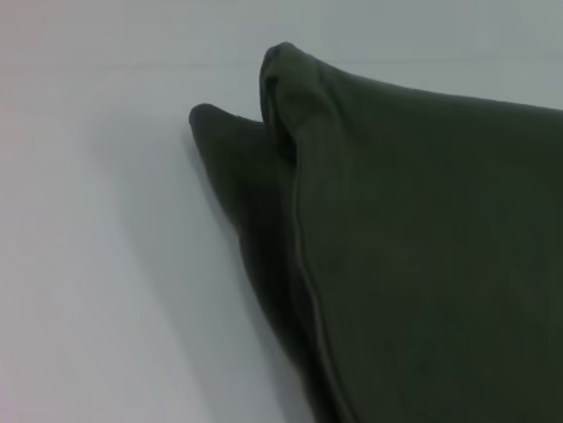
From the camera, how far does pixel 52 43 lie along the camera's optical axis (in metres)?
0.362

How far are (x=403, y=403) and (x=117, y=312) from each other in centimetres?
9.1

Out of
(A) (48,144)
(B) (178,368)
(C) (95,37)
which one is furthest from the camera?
(C) (95,37)

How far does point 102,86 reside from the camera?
13.52 inches

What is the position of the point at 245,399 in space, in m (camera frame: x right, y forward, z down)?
(-0.010, 0.242, 0.054)

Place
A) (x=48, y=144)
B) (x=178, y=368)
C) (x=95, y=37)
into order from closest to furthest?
(x=178, y=368) < (x=48, y=144) < (x=95, y=37)

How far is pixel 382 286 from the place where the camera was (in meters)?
0.273

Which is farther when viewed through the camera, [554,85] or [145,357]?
[554,85]

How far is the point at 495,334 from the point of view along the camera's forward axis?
269 millimetres

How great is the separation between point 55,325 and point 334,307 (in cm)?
8.6

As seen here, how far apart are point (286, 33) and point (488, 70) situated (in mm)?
103

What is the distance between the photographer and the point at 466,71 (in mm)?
411

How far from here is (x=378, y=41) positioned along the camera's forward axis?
41.8 centimetres

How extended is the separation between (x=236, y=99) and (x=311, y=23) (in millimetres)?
86

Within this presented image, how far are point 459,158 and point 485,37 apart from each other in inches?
5.50

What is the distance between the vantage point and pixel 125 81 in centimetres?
35.0

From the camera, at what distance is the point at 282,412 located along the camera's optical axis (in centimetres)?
24.1

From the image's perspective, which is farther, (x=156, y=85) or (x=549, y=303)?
(x=156, y=85)

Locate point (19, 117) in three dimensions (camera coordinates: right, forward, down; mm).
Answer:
(-98, 319, -36)

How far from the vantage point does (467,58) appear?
422 millimetres

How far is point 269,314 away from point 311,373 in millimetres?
25

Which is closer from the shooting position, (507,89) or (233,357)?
(233,357)

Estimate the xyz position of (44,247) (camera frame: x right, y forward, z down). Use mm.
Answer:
(-76, 274, 11)
